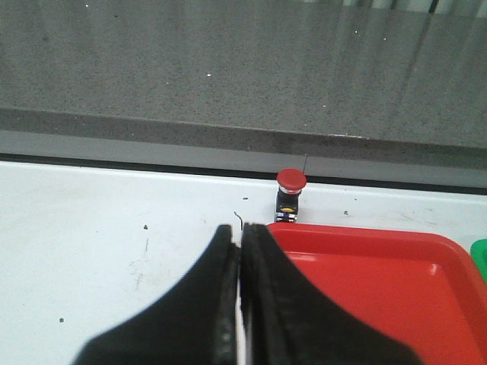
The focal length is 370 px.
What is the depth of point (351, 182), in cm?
60.3
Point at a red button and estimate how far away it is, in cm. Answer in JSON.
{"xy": [291, 179], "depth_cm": 47.8}
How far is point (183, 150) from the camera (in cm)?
56.3
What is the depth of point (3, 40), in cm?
69.1
